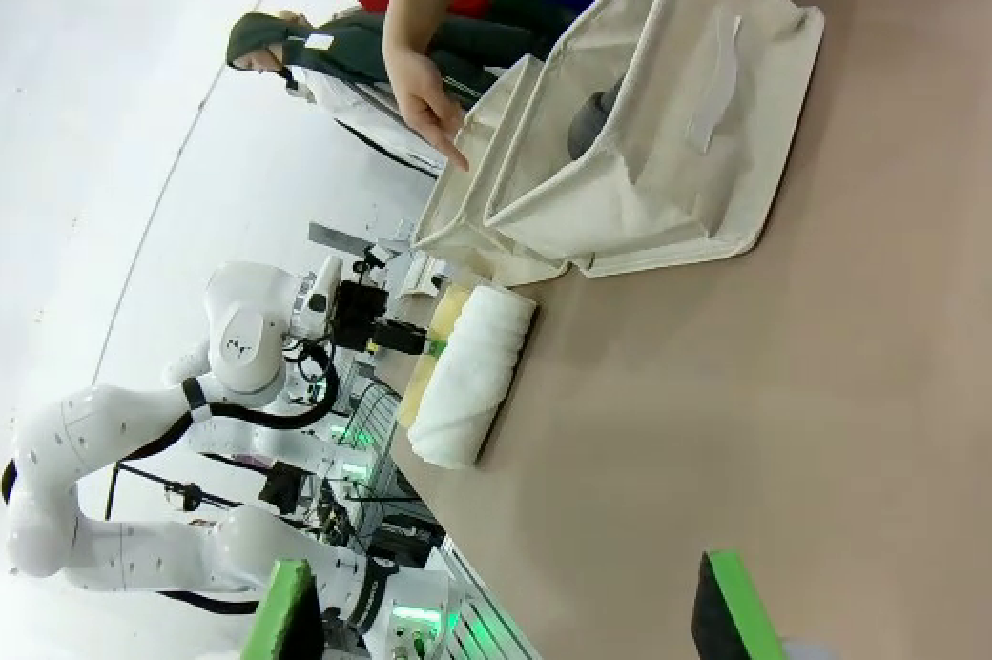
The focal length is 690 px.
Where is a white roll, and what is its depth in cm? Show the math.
Position in the image: (474, 371)
Edge pixels: (433, 462), (511, 292)
Apparent size = √((511 - 433)² + (462 - 292)²) = 187 px
Physical size ≈ 20.7 cm
Depth = focal length × physical size / apparent size = 690 × 20.7 / 187 = 76.4 cm
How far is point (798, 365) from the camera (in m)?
0.362
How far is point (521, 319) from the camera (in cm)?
76.7
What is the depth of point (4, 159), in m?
3.597
